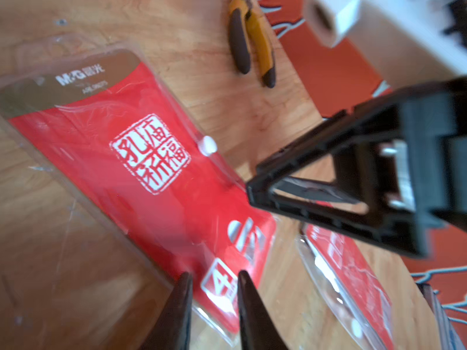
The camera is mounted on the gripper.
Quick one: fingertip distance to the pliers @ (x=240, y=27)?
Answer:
Roughly 0.237 m.
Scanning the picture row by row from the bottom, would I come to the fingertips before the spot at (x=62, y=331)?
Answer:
No.
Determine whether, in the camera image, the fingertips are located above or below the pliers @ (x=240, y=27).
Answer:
Below.
